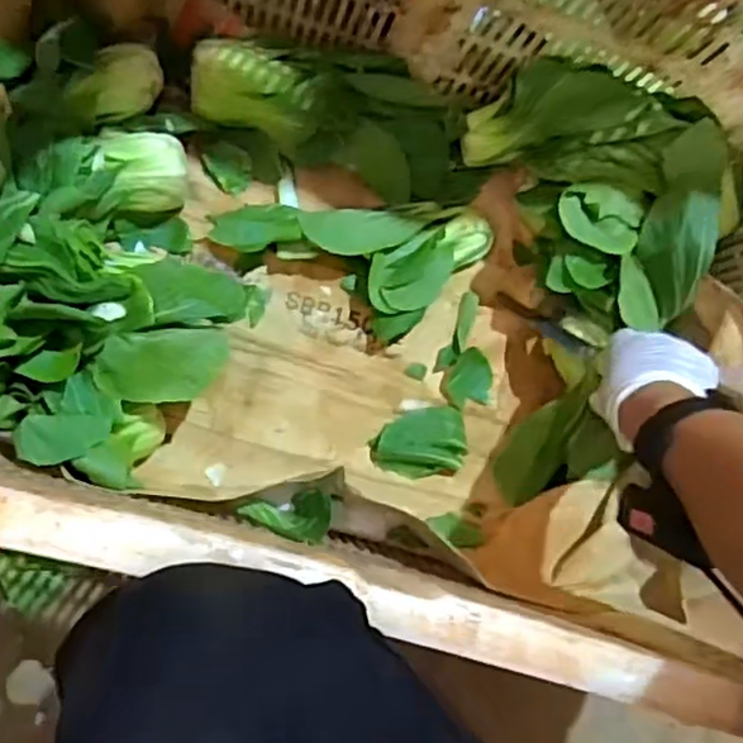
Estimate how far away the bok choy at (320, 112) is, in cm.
65.7
